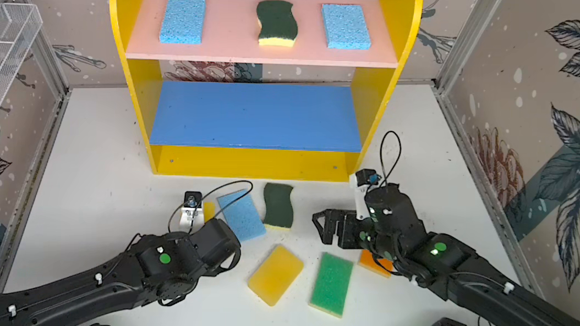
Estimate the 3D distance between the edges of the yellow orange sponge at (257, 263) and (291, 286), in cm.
8.5
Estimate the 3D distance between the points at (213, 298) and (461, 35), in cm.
97.3
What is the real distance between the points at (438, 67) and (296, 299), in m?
0.835
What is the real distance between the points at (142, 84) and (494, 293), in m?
0.651
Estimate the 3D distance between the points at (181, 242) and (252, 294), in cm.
31.4
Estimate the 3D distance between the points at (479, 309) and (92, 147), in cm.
92.0
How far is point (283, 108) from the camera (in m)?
0.987
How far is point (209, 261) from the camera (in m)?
0.608
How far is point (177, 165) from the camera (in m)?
1.034
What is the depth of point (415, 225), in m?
0.624
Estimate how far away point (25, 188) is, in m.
1.066
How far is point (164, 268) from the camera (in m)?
0.546
